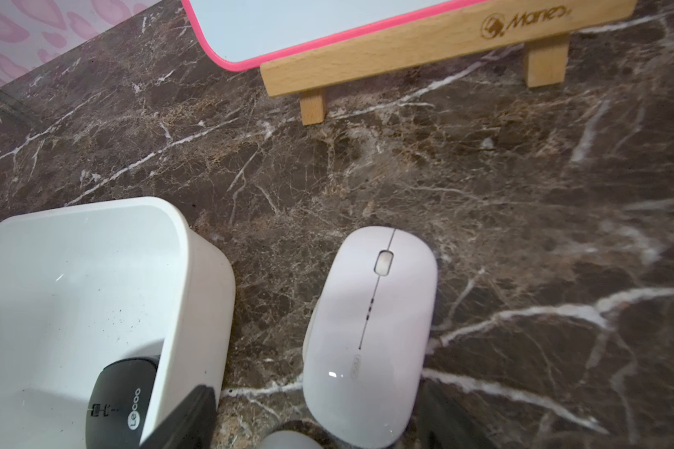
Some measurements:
<question>left/right distance from the fingertips to the mouse at (369,323)
I need it in cm. Count right as positive.</question>
<answer>2.8</answer>
<question>How far is the wooden easel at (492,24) from the fingertips, broken down into sideways, up-down and forward-back? I need it in cm. Count right and up and forward as positive.</question>
<answer>[9.1, 12.0, 11.0]</answer>
<question>how far ahead along the gripper direction is the mouse at (369,323)
I need it in cm.</question>
<answer>4.4</answer>
